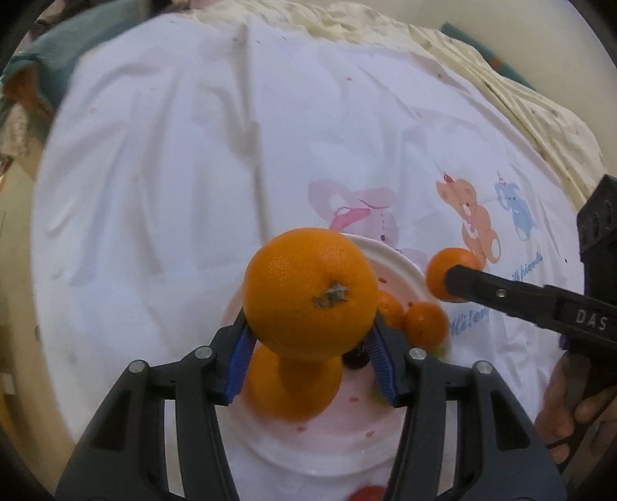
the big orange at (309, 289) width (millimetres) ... 54
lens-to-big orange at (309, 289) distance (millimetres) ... 81
